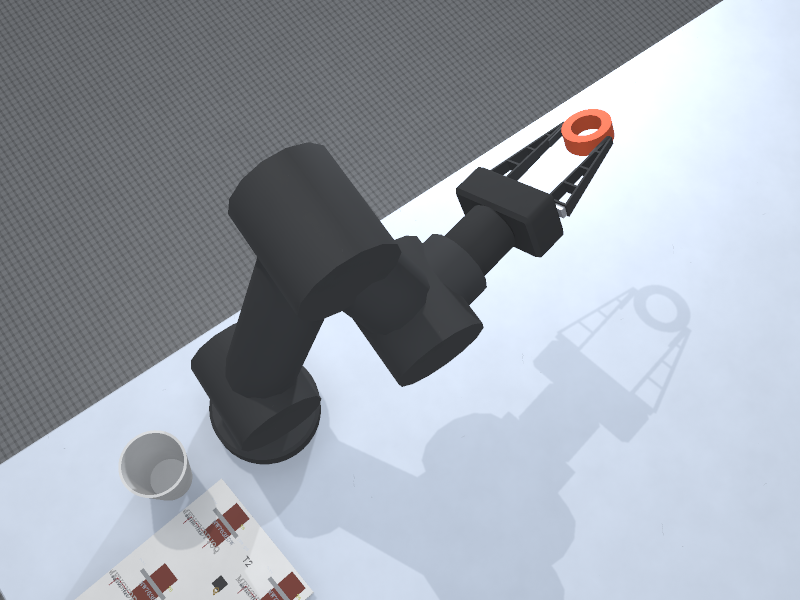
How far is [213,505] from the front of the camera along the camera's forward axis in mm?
1003

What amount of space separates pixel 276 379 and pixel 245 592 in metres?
0.279

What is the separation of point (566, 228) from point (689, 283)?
0.574 ft

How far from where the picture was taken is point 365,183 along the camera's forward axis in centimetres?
189.9

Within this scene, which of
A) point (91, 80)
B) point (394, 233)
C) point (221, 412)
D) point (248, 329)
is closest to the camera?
point (248, 329)

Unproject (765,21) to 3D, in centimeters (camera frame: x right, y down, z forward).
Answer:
(54.7, -41.7, 130.4)

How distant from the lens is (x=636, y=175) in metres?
1.198

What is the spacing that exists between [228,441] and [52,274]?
3.166ft

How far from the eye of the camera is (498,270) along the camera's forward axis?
113.8 cm

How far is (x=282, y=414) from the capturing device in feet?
2.943

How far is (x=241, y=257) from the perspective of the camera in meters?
1.823

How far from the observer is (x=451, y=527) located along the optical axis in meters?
1.016

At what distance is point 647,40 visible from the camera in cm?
207.0

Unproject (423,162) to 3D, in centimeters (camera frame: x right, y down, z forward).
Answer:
(5.2, -30.4, 192.4)

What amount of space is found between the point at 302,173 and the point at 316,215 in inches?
1.50

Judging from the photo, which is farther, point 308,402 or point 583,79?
point 583,79

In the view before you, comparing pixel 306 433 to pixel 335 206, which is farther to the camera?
pixel 306 433
